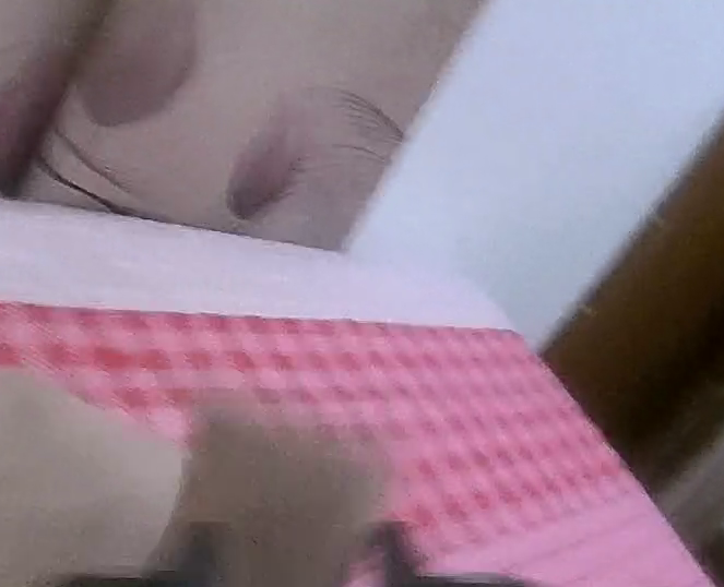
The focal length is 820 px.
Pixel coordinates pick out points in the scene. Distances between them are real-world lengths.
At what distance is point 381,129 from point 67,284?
0.655 feet

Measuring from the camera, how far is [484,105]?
0.514 m

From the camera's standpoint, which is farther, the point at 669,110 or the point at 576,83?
the point at 669,110

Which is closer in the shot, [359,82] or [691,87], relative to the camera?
[359,82]

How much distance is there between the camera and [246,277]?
52.4 cm

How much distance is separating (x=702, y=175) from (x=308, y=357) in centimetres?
44.7

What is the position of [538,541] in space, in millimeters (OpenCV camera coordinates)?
(114, 156, 496)

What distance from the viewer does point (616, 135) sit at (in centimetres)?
61.4

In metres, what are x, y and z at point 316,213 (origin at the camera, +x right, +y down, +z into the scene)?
(-0.028, -0.049, 0.498)

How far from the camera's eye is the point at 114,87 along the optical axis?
0.367 meters

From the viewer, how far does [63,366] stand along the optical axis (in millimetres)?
380

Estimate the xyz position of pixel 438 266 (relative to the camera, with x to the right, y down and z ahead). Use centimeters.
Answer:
(5.8, -2.0, 61.7)

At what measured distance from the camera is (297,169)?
46.2 cm

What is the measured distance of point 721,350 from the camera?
1104 millimetres

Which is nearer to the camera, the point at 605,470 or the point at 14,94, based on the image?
the point at 14,94

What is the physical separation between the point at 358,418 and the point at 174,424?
0.133m

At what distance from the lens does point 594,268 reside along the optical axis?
742mm

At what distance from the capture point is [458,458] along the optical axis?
0.516 meters

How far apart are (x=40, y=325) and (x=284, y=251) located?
216 mm

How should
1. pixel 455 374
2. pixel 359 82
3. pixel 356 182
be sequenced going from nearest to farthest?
pixel 359 82
pixel 356 182
pixel 455 374

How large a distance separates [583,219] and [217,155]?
362 millimetres

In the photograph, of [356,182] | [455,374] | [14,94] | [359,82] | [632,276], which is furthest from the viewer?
[632,276]

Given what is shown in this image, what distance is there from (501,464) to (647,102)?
302mm
